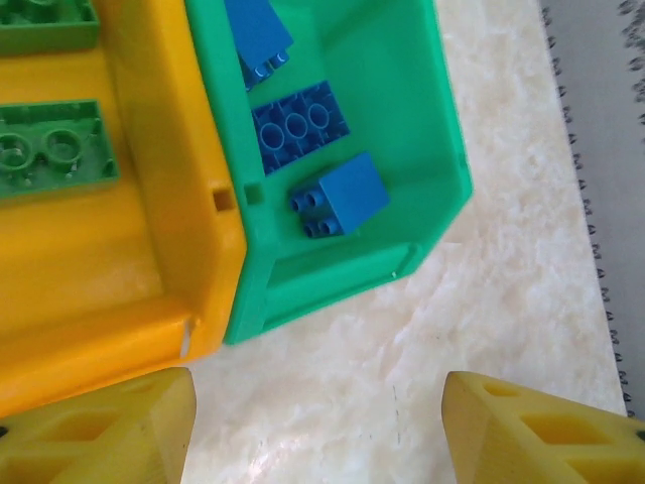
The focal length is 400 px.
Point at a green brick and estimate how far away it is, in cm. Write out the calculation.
Position in the image: (54, 143)
Opposite edges: (55, 103), (60, 187)
Apparent span = sqrt((60 - 55)**2 + (187 - 103)**2) = 84 px
Actual span ~ 3.1 cm
Depth = focal length * actual span / apparent span = 400 * 3.1 / 84 = 14.8 cm
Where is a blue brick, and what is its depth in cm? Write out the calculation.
Position in the image: (339, 201)
Opposite edges: (301, 220), (381, 180)
Apparent span = sqrt((381 - 301)**2 + (220 - 180)**2) = 89 px
Actual span ~ 4.9 cm
Depth = focal length * actual span / apparent span = 400 * 4.9 / 89 = 22.0 cm
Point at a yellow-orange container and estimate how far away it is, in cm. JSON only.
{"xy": [119, 274], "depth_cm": 17.0}
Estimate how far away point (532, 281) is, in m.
0.36
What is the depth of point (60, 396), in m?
0.13
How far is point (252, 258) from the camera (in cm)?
12.7
